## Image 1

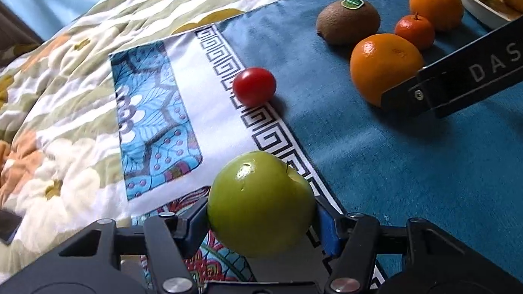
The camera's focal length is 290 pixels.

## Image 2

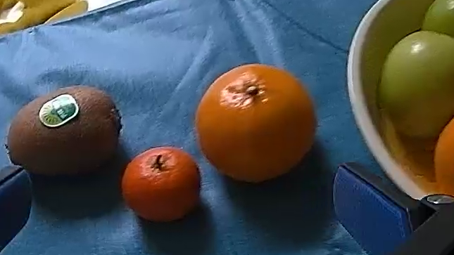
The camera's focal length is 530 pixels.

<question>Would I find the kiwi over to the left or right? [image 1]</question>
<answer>right</answer>
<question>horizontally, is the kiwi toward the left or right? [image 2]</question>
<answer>left</answer>
